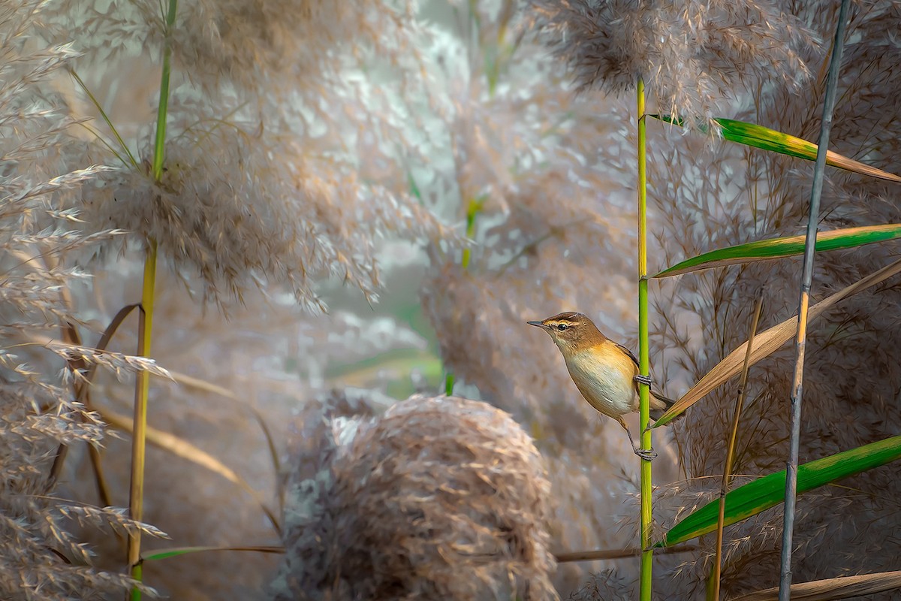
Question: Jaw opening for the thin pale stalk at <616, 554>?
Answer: 0.7cm

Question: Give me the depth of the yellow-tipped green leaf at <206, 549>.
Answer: 55.0cm

